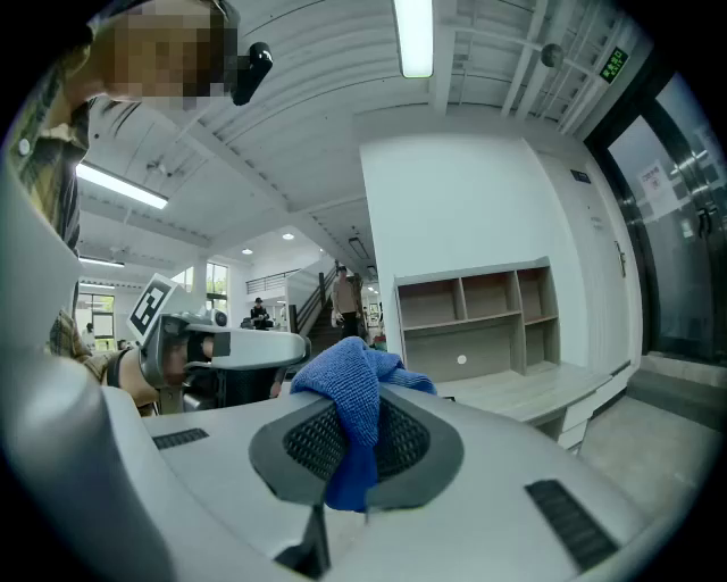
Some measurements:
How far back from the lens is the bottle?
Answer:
I don't see any bottle in this image.
I'm trying to tell which is farther from the camera, the spot at (230, 177) or the spot at (335, 201).
Answer:
The farther one is the spot at (335, 201).
Where in the image can you see the cloth?
Answer:
(349, 393)
